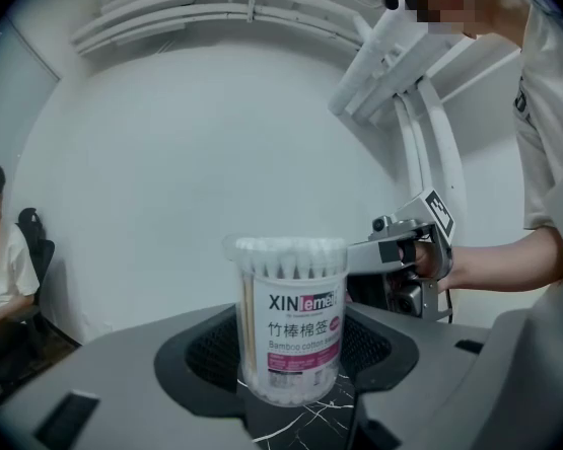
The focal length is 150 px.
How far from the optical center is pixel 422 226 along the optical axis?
0.439 ft

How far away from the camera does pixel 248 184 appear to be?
0.80m

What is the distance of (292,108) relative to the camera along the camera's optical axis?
91.5cm

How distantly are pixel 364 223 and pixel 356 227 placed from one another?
0.07 m

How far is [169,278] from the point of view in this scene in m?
0.69

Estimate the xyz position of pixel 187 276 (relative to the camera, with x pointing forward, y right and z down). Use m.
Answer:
(0.703, -0.487, 0.261)

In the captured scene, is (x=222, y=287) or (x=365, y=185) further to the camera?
(x=365, y=185)

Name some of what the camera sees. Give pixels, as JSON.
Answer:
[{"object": "cotton swab container", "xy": [290, 320]}]

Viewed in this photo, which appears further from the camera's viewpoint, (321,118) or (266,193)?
(321,118)

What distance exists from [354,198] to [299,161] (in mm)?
420

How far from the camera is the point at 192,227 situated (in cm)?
73.2

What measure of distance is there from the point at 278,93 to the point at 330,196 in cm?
83.7

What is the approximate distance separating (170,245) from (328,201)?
2.975ft

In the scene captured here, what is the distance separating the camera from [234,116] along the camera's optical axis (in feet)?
2.74

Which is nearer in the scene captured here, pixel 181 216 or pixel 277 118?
pixel 181 216

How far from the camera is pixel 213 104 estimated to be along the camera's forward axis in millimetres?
821

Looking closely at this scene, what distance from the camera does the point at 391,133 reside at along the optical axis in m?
1.04

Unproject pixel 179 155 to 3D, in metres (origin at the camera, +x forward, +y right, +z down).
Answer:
(0.756, -0.591, -0.400)
